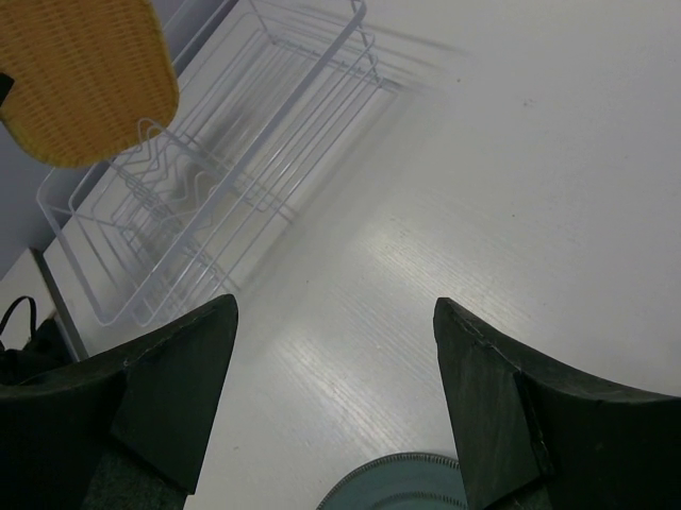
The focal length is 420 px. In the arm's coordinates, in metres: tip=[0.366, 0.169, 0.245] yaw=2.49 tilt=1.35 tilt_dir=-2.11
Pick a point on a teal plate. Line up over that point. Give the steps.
Teal plate: pixel (400, 480)
Where the gripper would land: (471, 387)
Error right in the image: about -0.060 m
Error up in the image: about -0.070 m
Image right, in the arm's axes = (cos(yaw), sin(yaw)) = (cos(2.49), sin(2.49)) = (-0.795, 0.606)
Image up, in the arm's axes = (-sin(yaw), cos(yaw)) = (-0.606, -0.795)
Move = error right * image right + error up * image up = -0.060 * (-0.795, 0.606) + (-0.070) * (-0.606, -0.795) = (0.090, 0.019) m
New position = tip + move = (0.366, 0.169) + (0.090, 0.019) = (0.456, 0.188) m
Length of the move = sqrt(0.090^2 + 0.019^2) = 0.092 m
Lined up already (within 0.02 m)? 0.092 >= 0.02, so no
